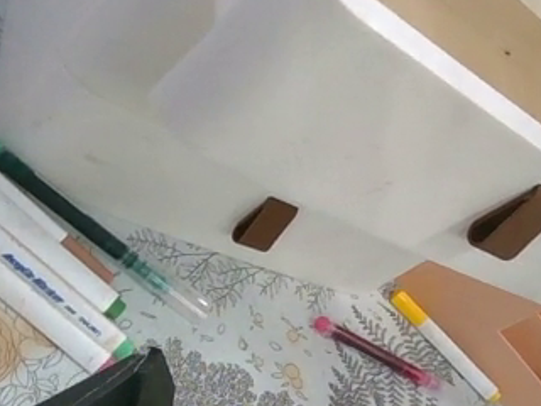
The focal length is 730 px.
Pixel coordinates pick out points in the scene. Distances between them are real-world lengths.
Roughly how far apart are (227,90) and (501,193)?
4.31 inches

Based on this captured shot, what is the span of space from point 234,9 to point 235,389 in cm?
24.2

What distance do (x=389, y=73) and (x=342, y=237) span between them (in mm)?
220

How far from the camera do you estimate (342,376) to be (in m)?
0.458

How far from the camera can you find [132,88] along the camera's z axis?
1.087 ft

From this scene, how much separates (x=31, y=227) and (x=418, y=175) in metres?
0.197

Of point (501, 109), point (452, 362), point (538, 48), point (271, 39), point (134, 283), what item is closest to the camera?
point (271, 39)

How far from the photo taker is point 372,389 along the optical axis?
18.52 inches

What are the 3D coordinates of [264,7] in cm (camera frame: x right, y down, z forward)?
(-0.1, -5.3, 20.6)

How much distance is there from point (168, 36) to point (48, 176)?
0.113 metres

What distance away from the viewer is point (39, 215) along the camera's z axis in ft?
1.204

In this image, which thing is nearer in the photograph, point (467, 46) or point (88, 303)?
point (88, 303)

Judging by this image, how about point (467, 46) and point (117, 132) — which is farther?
point (467, 46)

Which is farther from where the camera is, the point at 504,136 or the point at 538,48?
the point at 538,48

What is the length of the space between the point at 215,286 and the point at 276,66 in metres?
0.236

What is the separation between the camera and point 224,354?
40.9 centimetres

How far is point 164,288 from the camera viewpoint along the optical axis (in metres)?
0.396

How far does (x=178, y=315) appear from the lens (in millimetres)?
404

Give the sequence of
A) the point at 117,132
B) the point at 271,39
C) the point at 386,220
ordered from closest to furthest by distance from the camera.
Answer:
the point at 271,39 → the point at 386,220 → the point at 117,132

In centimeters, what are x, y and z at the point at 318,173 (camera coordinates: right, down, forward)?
(1.7, -1.0, 25.0)

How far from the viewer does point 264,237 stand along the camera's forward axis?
41.4cm

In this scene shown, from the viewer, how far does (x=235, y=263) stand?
0.448 metres

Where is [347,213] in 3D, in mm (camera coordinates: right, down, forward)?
(29, 4, 272)
